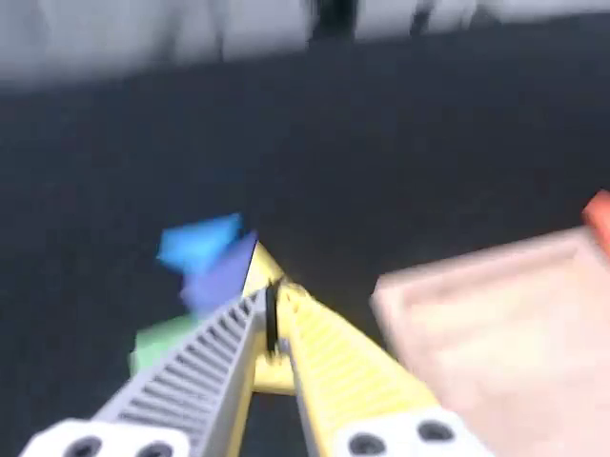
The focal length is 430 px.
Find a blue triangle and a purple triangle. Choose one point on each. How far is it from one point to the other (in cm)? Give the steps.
Blue triangle: at (189, 249), depth ≈ 23.4 cm
Purple triangle: at (206, 290), depth ≈ 21.6 cm
Gap in the image plane ≈ 2.4 cm
Depth gap = 23.4 − 21.6 = 1.8 cm
Total distance = √(gap in the image plane² + depth gap²) = √(2.4² + 1.8²) = 3.0 cm
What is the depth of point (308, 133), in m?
0.306
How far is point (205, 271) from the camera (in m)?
0.224
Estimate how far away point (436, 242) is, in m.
0.234
